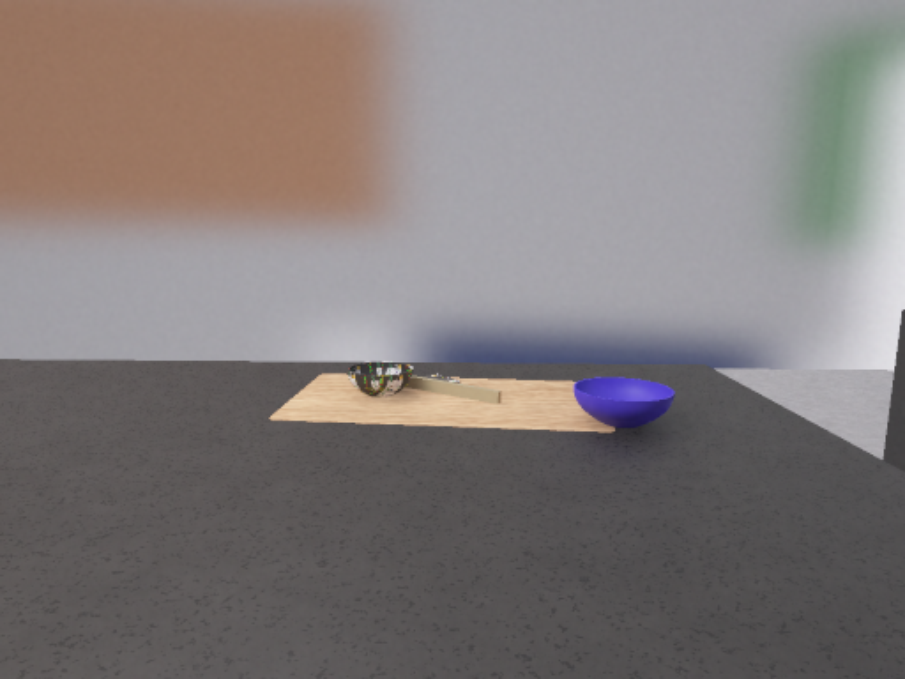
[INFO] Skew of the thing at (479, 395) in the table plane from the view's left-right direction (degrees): 34 deg
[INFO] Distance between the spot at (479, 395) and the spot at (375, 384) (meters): 0.164 metres
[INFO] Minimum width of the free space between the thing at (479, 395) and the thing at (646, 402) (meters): 0.123 metres
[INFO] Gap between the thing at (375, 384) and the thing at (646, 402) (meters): 0.261 metres
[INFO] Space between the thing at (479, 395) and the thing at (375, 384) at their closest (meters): 0.012 metres
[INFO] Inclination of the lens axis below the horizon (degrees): 10 deg
